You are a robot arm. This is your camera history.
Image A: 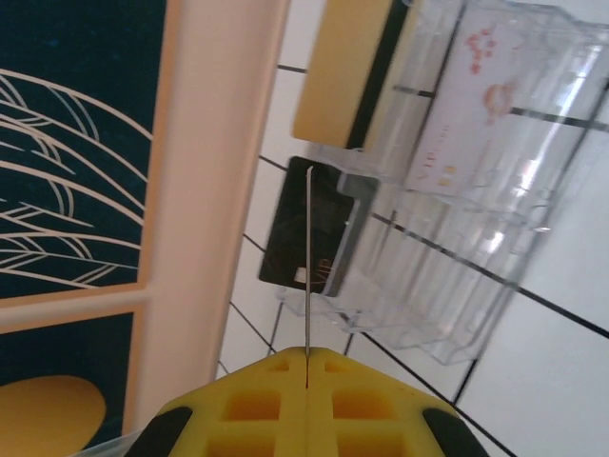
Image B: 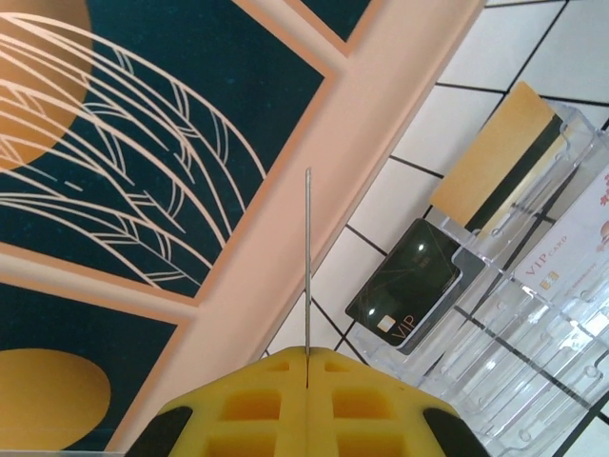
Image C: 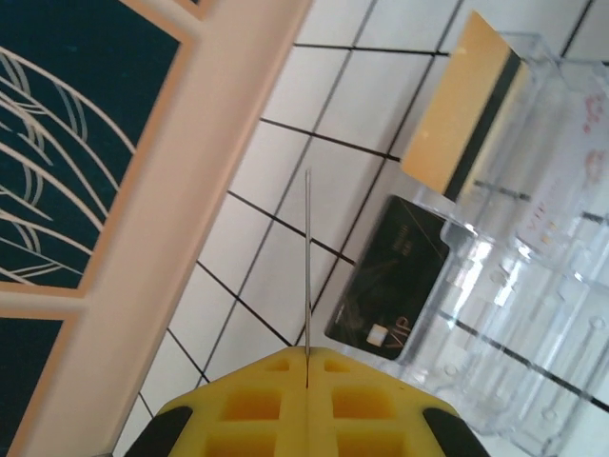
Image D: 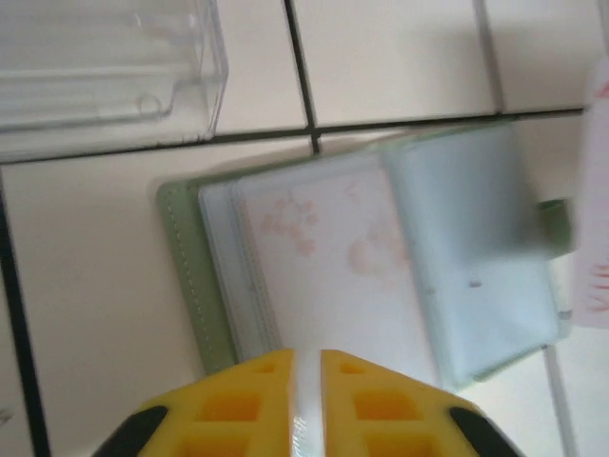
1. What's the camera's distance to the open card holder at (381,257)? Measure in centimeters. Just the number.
13.7
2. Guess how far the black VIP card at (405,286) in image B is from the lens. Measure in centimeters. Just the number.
25.0
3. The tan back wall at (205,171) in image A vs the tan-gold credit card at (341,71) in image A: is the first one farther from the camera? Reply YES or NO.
YES
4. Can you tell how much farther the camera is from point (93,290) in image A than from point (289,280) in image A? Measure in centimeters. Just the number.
17.5
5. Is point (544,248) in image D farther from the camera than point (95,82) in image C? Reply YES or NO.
NO
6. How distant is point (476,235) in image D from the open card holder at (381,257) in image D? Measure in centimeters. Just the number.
5.1
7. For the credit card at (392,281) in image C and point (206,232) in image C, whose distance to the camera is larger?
point (206,232) in image C
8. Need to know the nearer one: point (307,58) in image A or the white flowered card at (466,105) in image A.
white flowered card at (466,105) in image A
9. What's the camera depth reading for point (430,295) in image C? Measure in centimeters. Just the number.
20.5
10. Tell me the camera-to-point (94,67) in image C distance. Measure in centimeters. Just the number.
36.6
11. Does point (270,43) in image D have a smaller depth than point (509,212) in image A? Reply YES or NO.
YES
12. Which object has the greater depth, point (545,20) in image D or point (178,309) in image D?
point (545,20) in image D
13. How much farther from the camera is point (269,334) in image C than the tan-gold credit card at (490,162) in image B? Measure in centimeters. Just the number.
14.8
